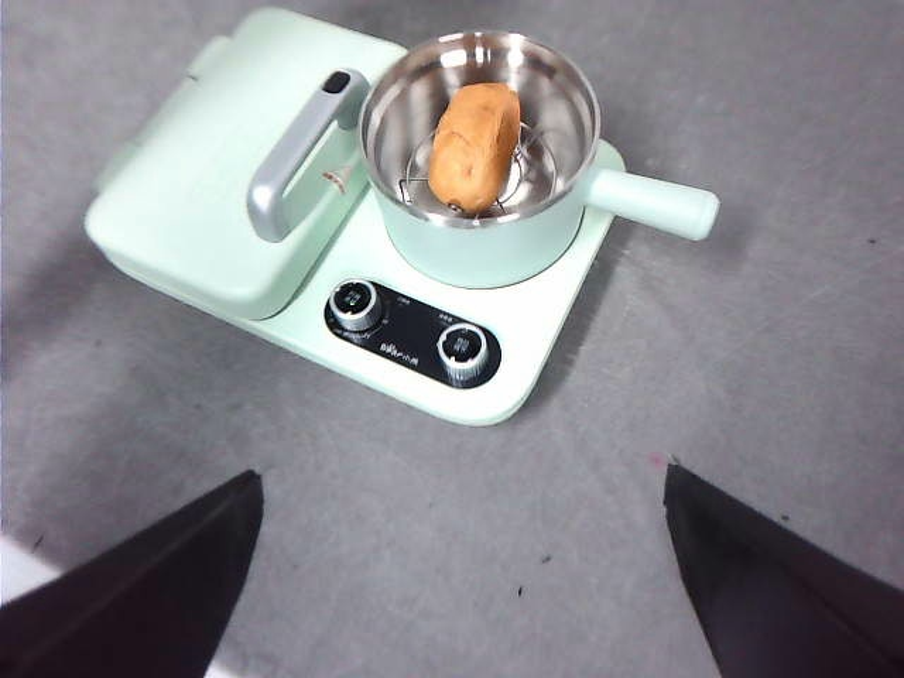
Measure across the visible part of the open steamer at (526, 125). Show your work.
True span ≈ 15.7 cm
Endpoints: (503, 31), (559, 258)
Span in the image = √((559 − 503)² + (258 − 31)²) = 234 px
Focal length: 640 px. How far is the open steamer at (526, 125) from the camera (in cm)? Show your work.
Distance = focal length × true span / span in the image = 640 × 15.7 / 234 = 42.9 cm
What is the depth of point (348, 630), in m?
0.42
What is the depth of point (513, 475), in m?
0.46
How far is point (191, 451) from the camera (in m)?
0.48
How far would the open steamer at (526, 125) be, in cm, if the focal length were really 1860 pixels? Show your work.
Distance = focal length × true span / span in the image = 1860 × 15.7 / 234 = 124.8 cm
